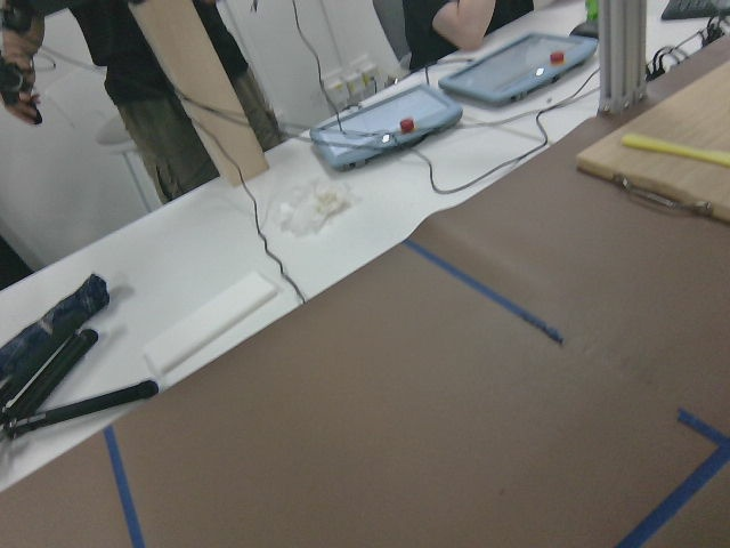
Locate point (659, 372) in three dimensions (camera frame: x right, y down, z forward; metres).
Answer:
(0.214, 0.070, 0.385)

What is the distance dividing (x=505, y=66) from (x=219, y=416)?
2.626 ft

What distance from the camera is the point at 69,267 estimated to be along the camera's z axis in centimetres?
85.7

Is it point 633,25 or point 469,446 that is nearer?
point 469,446

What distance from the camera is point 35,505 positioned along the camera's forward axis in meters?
0.438

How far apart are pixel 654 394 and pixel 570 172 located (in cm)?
25.7

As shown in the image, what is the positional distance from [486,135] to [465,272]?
40.5 centimetres

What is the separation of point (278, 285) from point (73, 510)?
0.313 m

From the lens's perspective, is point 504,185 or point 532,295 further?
point 504,185

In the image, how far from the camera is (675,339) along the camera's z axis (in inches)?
15.74

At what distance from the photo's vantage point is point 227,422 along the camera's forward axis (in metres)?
0.447

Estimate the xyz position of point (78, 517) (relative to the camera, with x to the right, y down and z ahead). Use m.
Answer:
(-0.229, 0.192, 0.421)

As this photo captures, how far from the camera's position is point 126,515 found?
41.2cm

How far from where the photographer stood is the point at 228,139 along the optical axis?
883 millimetres

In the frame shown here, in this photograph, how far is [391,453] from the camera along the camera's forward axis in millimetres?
394

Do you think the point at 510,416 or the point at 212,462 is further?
the point at 212,462

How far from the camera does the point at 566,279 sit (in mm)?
461

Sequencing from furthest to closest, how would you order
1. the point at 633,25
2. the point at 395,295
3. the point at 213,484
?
the point at 633,25, the point at 395,295, the point at 213,484

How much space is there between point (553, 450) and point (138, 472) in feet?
1.072

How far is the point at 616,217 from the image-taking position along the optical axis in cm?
49.3

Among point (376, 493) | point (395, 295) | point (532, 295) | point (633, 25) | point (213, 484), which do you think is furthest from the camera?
point (633, 25)

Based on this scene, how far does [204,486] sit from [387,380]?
0.165 meters

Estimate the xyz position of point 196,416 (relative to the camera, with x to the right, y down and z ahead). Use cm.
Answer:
(-14.6, 12.0, 45.9)
